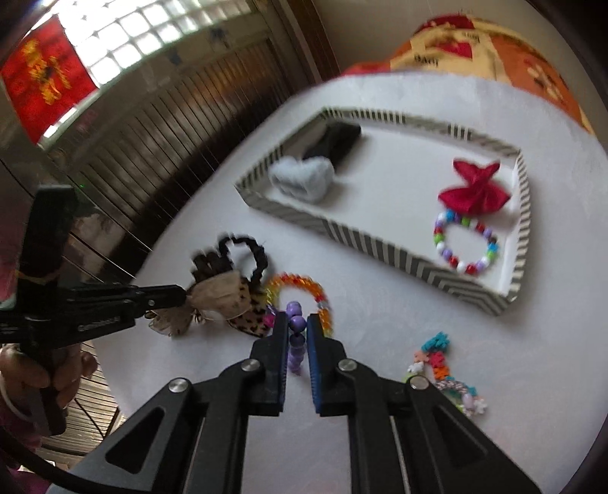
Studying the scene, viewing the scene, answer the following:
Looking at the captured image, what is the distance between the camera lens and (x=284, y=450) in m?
0.144

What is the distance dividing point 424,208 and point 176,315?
11.26 inches

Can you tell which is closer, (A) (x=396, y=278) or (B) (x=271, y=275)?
(A) (x=396, y=278)

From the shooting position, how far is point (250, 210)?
1.023ft

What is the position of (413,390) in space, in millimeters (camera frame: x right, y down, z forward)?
(40, 44, 62)

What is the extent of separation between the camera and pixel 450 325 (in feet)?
0.502

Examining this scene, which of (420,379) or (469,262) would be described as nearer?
(420,379)

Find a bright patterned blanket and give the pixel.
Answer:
(494, 49)

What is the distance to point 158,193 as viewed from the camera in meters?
0.434

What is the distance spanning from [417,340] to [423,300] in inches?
1.37

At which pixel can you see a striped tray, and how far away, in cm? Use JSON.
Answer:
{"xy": [365, 243], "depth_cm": 19.7}

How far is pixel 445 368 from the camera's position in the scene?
0.134 meters

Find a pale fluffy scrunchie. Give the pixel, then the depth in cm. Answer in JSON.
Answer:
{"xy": [300, 181], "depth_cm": 25.0}

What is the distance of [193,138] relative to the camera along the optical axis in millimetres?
449

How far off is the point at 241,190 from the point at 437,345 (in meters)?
0.272

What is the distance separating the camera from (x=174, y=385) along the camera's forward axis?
0.064m

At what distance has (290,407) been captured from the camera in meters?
0.165

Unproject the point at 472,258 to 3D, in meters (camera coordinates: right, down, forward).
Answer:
(0.166, -0.001, 0.170)

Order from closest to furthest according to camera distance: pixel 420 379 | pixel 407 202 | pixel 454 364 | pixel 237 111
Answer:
pixel 420 379
pixel 454 364
pixel 407 202
pixel 237 111

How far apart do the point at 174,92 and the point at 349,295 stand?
1.707 feet

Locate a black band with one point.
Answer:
(334, 141)

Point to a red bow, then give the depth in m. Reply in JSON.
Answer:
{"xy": [473, 188], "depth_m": 0.184}
